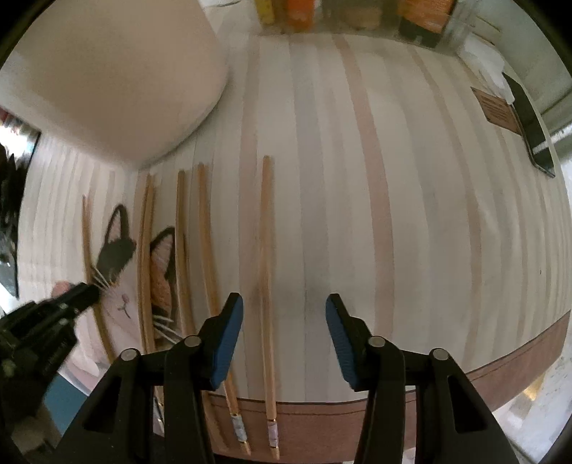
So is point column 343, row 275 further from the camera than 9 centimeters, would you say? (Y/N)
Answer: Y
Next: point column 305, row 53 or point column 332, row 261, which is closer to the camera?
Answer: point column 332, row 261
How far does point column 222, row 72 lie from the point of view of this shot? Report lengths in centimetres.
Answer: 13.4 centimeters
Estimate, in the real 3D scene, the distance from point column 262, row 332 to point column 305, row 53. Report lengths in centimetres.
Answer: 22.6 centimeters
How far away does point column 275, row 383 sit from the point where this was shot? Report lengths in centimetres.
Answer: 12.2 centimeters
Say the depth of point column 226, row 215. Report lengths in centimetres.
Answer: 14.0 centimeters
